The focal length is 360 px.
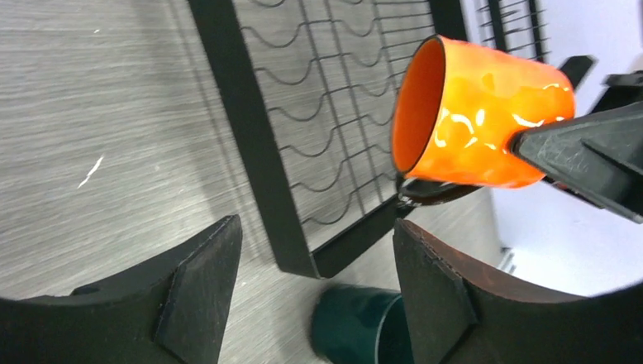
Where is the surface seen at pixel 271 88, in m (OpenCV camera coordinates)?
(-0.048, -0.090, 0.342)

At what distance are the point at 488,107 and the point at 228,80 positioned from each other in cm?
17.9

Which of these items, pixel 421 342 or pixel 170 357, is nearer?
pixel 170 357

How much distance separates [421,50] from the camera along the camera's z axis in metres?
0.226

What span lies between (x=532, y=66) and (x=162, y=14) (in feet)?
0.854

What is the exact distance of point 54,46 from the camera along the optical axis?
0.221 m

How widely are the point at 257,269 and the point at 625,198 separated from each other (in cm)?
26.8

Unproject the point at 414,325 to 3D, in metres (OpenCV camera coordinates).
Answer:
(0.031, 0.048, 0.120)

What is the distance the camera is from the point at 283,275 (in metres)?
0.340

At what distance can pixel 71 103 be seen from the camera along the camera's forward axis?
22.6 centimetres

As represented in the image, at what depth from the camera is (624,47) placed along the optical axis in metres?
0.571

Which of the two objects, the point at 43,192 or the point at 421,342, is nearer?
the point at 421,342

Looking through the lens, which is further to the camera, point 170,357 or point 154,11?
point 154,11

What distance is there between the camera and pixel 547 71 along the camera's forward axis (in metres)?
0.206

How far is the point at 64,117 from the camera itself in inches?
8.78

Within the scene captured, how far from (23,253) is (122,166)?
0.245 ft

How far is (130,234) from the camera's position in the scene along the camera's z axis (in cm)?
24.6

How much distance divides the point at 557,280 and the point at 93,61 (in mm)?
887

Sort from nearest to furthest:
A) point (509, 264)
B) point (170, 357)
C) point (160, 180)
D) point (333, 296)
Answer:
1. point (170, 357)
2. point (160, 180)
3. point (333, 296)
4. point (509, 264)

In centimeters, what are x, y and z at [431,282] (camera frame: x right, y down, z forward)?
(3.1, 2.8, 10.1)

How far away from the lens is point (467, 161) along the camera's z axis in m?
0.201

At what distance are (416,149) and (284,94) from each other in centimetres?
16.6

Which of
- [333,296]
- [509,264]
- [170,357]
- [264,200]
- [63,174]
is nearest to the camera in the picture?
[170,357]
